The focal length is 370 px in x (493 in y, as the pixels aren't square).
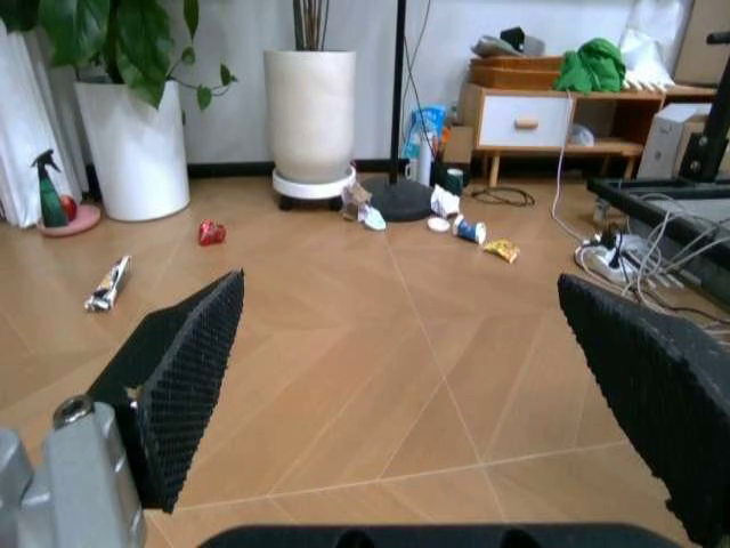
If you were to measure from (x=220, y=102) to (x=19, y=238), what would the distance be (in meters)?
0.975

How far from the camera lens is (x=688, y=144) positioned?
1613mm

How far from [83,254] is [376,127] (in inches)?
57.63

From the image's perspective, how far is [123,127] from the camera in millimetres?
1421

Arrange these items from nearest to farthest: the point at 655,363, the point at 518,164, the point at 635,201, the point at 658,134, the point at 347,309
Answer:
the point at 655,363, the point at 347,309, the point at 635,201, the point at 658,134, the point at 518,164

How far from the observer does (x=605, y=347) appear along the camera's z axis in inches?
4.09

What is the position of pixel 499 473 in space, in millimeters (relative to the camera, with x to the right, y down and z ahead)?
(267, 285, 700)

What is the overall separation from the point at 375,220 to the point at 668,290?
3.409 ft

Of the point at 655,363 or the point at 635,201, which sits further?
the point at 635,201

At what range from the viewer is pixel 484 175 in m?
2.132

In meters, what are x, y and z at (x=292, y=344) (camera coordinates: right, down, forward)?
(-0.181, 0.136, 0.978)

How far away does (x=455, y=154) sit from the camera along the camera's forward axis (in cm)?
190.2

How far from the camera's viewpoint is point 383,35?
1.948m

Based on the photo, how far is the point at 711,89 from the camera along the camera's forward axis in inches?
79.12

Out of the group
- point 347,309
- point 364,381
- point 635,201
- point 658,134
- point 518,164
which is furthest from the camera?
point 518,164

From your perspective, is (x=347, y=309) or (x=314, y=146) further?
(x=314, y=146)

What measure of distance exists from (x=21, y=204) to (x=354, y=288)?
4.470ft

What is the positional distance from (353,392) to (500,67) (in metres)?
1.519

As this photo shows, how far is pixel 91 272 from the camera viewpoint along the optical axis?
123.8 cm

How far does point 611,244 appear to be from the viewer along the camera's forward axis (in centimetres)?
135.7

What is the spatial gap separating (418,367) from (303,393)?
0.288 meters

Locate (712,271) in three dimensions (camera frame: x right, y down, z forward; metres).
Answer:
(1.125, -0.012, 1.152)
